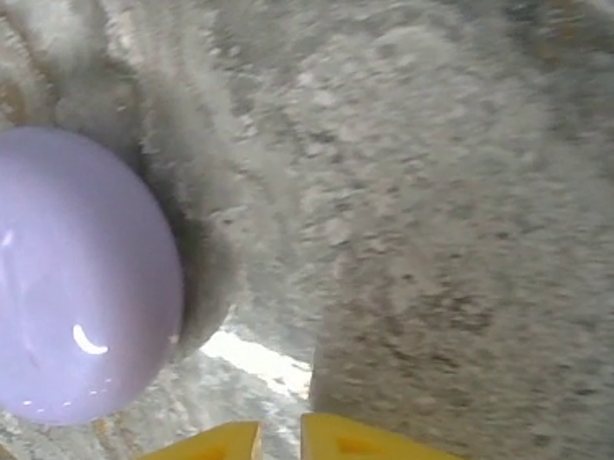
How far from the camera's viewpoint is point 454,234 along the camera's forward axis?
0.086 m

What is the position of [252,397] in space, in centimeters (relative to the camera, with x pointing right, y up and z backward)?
(-0.9, -2.8, -10.7)

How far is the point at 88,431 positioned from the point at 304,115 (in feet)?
0.260

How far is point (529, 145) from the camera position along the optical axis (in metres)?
0.080

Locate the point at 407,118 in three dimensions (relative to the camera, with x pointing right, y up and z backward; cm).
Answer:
(1.3, 1.5, -8.5)

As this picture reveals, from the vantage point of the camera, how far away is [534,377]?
87 mm

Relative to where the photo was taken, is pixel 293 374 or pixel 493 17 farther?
pixel 293 374

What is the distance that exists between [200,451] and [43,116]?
65 millimetres

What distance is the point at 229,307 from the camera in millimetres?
104

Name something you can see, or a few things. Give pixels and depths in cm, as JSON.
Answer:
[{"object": "closed lilac case", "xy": [51, 274], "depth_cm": 8.8}]

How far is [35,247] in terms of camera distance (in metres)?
0.089

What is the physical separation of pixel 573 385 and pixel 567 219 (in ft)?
0.074

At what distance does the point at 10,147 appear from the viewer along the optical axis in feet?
0.304

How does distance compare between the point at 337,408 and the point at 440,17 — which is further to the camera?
the point at 337,408

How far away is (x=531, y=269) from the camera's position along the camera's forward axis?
0.275 ft

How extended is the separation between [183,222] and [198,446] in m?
0.037

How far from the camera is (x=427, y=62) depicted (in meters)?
0.082
